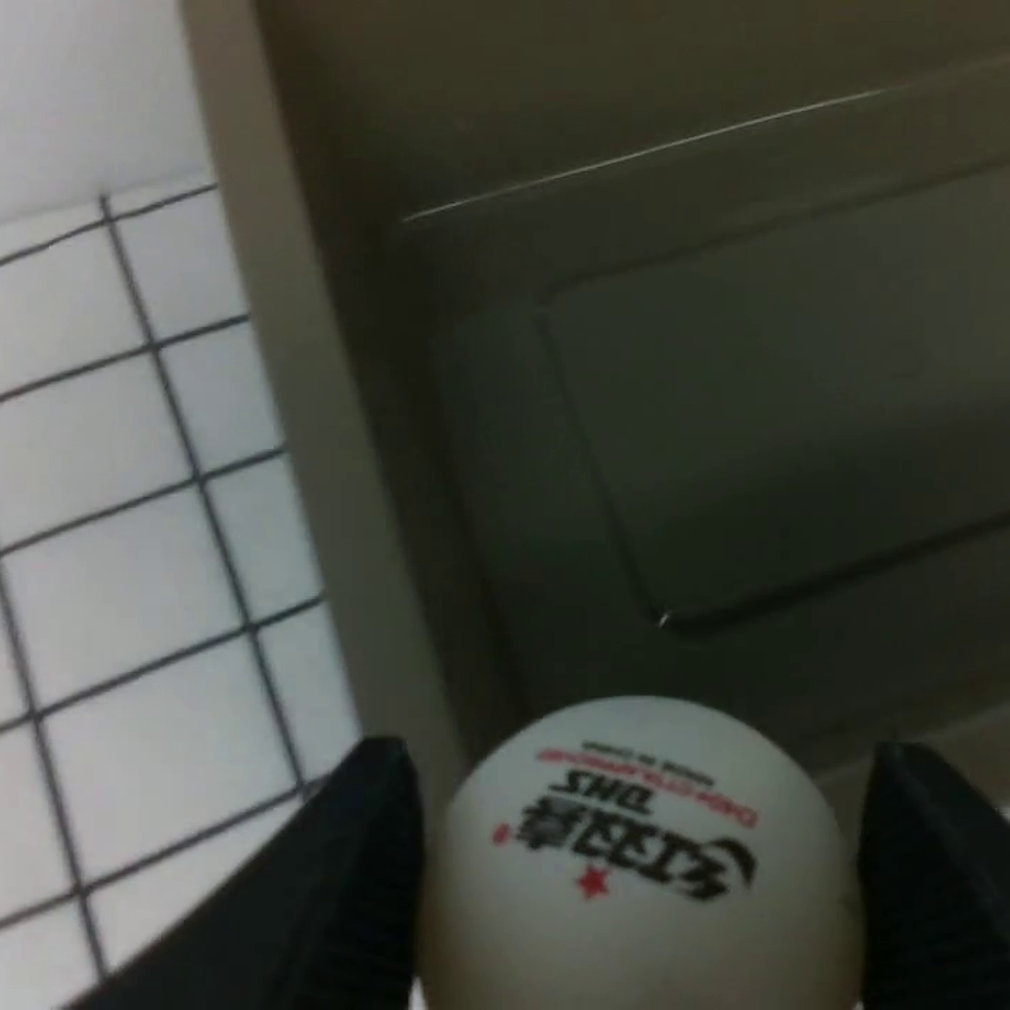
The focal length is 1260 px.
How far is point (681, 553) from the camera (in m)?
0.302
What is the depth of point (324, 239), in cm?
24.4
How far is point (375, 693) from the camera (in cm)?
19.7
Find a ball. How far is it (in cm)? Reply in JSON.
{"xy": [638, 874], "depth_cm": 9.9}
